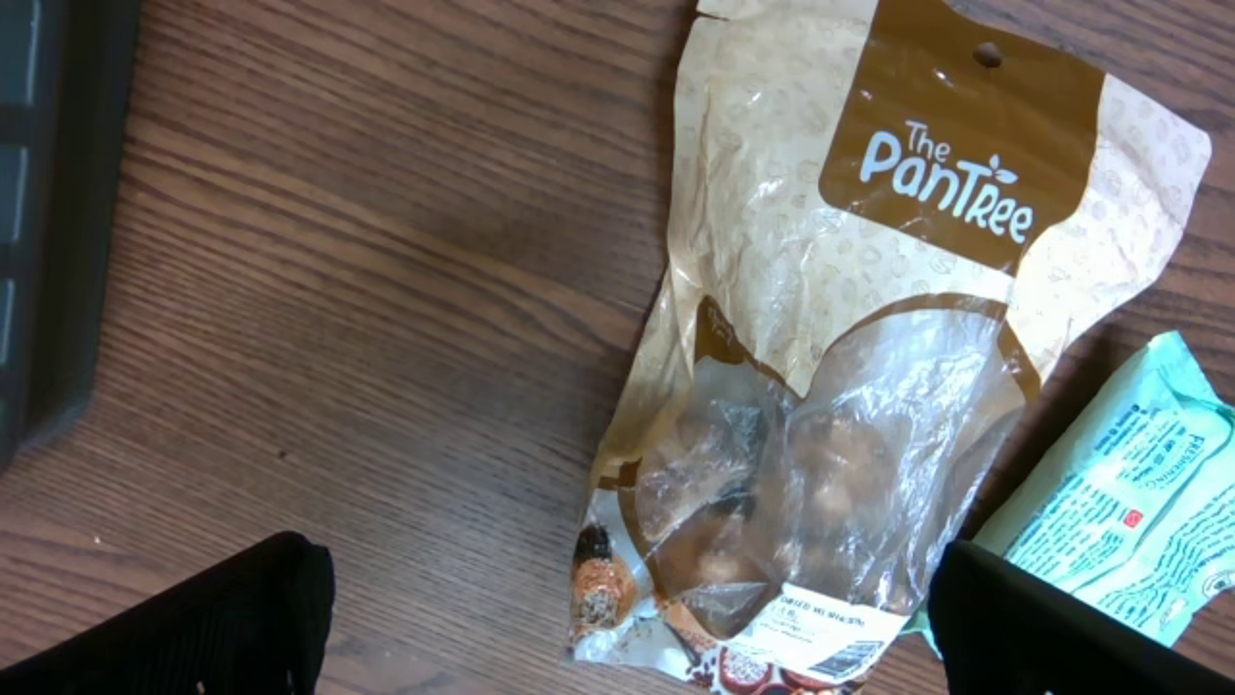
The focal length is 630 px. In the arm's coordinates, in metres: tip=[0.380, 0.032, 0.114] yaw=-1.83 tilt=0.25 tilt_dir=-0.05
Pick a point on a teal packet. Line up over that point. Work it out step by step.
Teal packet: pixel (1112, 524)
Where the gripper would land: (635, 376)
Offset right in the image ~ 0.145 m
Offset up in the image ~ -0.036 m
Image right, in the arm's axes = (cos(yaw), sin(yaw)) = (cos(-1.83), sin(-1.83)) = (-0.256, -0.967)
Image up, in the arm's axes = (-sin(yaw), cos(yaw)) = (0.967, -0.256)
Move = offset right * image right + offset up * image up = 0.145 * (-0.256, -0.967) + (-0.036) * (0.967, -0.256) = (-0.072, -0.131) m
Goal = tip + move = (0.380, 0.032) + (-0.072, -0.131) = (0.308, -0.099) m
Length of the move = sqrt((-0.072)**2 + (-0.131)**2) = 0.149 m
Lined up to begin with (within 0.02 m)? 0.149 >= 0.02, so no
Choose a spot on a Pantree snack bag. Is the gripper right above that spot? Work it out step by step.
Pantree snack bag: pixel (936, 182)
Where the gripper would land: (635, 376)
Offset right in the image ~ 0.076 m
Offset up in the image ~ 0.062 m
Image right, in the arm's axes = (cos(yaw), sin(yaw)) = (cos(-1.83), sin(-1.83)) = (-0.256, -0.967)
Image up, in the arm's axes = (-sin(yaw), cos(yaw)) = (0.967, -0.256)
Move = offset right * image right + offset up * image up = 0.076 * (-0.256, -0.967) + 0.062 * (0.967, -0.256) = (0.040, -0.089) m
Goal = tip + move = (0.380, 0.032) + (0.040, -0.089) = (0.420, -0.057) m
Length of the move = sqrt(0.040**2 + (-0.089)**2) = 0.098 m
Lined up (within 0.02 m)? 0.098 >= 0.02, so no
